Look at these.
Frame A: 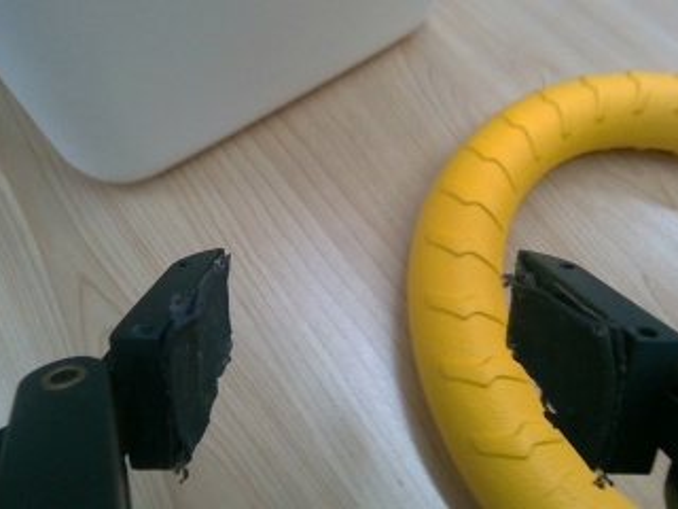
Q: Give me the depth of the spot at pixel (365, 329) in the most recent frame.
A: Around 0.216 m
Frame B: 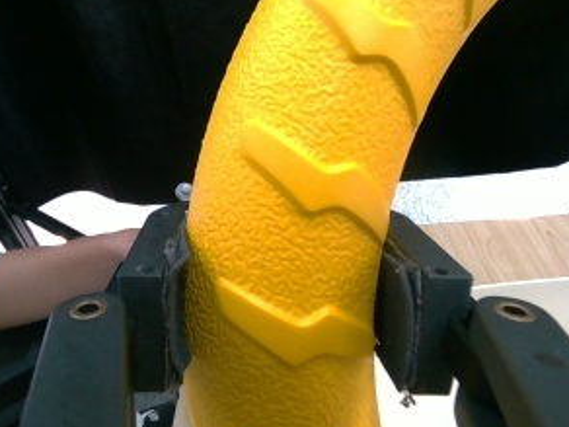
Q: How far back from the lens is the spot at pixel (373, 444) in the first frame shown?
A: Around 0.195 m
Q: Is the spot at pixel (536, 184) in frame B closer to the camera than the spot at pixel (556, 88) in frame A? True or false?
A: False
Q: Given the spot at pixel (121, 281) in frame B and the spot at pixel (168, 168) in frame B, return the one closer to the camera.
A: The spot at pixel (121, 281) in frame B
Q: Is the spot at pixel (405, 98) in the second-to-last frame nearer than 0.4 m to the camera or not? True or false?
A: True
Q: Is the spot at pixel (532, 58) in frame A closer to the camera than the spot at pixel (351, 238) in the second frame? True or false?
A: False
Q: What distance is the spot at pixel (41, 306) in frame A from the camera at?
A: Around 0.208 m
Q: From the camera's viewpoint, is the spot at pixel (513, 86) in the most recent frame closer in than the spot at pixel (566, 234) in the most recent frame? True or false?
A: False
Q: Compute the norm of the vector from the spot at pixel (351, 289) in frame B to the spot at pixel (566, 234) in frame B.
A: Around 0.496 m
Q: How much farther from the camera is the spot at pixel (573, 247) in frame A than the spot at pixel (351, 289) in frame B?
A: 0.164 m
